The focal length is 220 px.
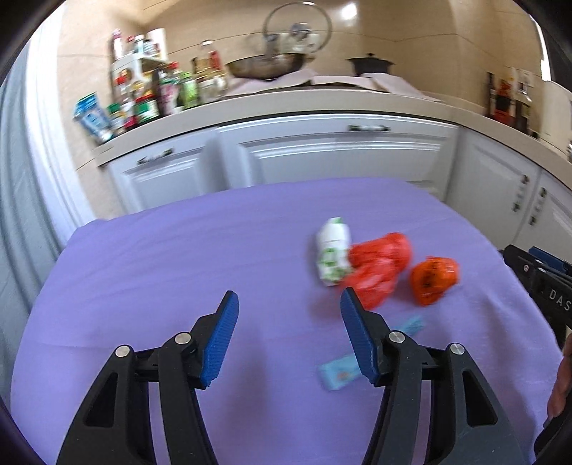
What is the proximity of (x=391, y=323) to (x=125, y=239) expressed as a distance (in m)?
0.400

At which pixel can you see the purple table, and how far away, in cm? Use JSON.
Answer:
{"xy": [150, 272], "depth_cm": 24.0}

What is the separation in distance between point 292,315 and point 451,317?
0.503ft

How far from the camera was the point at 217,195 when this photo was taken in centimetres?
37.4

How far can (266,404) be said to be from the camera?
0.124 m

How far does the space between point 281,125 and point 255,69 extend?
325 mm

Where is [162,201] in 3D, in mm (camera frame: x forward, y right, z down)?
(592, -390, -119)

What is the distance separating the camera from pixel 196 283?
0.224 meters

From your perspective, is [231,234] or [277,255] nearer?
[277,255]

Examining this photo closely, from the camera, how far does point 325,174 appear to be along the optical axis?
22.76 inches

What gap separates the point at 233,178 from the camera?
1.800 feet

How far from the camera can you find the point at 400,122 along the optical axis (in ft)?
1.637

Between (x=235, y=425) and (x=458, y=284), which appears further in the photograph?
(x=458, y=284)

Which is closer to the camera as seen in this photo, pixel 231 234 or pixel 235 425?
pixel 235 425

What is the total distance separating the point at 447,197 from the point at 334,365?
0.864 metres

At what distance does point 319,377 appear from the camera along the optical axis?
138mm

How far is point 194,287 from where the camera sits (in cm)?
21.8

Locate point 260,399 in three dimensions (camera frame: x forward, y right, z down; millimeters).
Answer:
(128, -21, 115)
